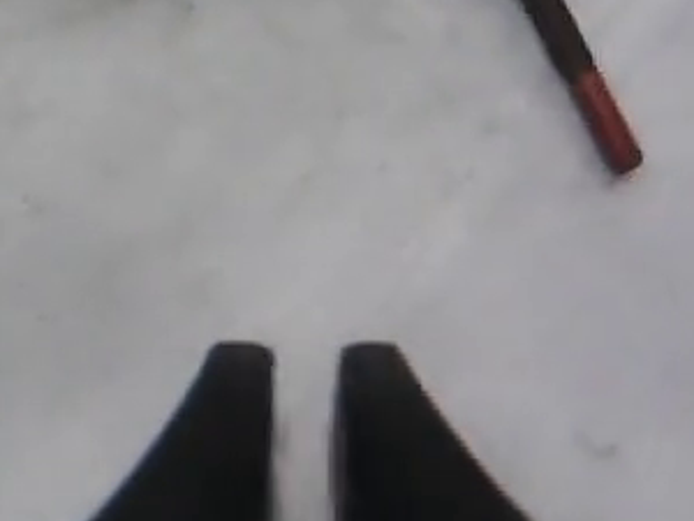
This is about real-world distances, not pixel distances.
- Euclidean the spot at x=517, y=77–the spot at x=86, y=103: 11 cm.
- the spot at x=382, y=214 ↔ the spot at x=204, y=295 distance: 5 cm.
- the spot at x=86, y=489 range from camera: 27 cm.
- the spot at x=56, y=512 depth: 27 cm.
